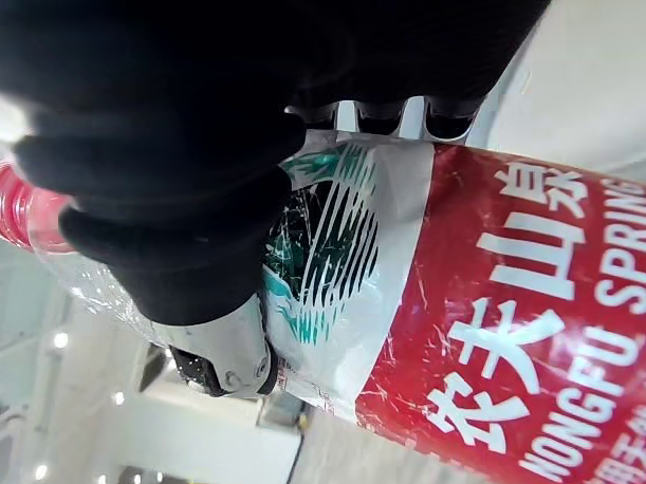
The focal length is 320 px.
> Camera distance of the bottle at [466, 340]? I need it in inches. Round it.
3 inches.
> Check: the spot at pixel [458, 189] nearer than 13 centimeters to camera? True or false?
True.
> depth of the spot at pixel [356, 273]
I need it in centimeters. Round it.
7 centimeters.
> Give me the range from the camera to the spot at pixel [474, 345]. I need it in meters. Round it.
0.07 meters.
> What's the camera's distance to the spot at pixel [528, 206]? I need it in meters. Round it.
0.07 meters.
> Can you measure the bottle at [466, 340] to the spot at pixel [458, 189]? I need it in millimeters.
34 millimeters.
